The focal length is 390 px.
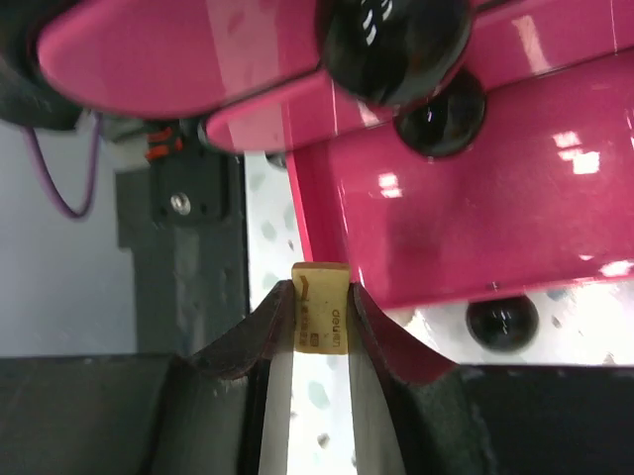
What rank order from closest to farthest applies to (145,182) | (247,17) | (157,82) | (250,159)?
1. (247,17)
2. (157,82)
3. (250,159)
4. (145,182)

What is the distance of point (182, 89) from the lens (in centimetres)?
11.8

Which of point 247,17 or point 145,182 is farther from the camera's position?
point 145,182

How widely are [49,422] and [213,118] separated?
0.128 metres

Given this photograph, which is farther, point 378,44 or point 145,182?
point 145,182

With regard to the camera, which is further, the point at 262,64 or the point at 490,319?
the point at 490,319

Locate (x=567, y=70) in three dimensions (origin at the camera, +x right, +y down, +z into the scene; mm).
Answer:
(112, -80, 178)

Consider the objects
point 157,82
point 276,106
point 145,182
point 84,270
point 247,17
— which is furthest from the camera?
point 84,270

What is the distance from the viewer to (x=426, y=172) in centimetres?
20.7

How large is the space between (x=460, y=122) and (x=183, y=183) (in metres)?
0.227

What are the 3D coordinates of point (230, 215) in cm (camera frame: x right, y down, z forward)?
(-6.8, -2.0, 28.0)

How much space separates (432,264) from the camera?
20.8 centimetres

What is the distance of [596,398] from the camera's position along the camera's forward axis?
3.1cm

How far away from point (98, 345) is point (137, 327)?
0.055 meters

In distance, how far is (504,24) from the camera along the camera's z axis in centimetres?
10.6

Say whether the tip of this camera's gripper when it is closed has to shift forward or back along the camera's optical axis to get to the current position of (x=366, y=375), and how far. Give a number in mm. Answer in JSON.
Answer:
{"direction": "back", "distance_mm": 70}

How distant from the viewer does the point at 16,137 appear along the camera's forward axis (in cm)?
38.3

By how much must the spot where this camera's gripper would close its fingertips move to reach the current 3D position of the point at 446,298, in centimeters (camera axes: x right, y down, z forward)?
(6.5, 1.1, 5.4)

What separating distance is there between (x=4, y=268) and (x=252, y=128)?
0.373 meters

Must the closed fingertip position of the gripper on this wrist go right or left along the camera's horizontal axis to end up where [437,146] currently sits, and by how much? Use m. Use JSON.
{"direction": "right", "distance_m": 0.037}

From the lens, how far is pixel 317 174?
22.3cm

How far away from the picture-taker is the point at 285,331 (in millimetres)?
103

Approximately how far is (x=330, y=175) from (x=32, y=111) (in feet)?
0.496

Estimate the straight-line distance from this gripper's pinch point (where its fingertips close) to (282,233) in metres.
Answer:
0.120

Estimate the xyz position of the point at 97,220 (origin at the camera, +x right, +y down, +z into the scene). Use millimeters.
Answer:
(-199, -20, 339)

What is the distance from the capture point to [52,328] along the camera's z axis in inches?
14.62

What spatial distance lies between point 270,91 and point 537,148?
0.132 meters
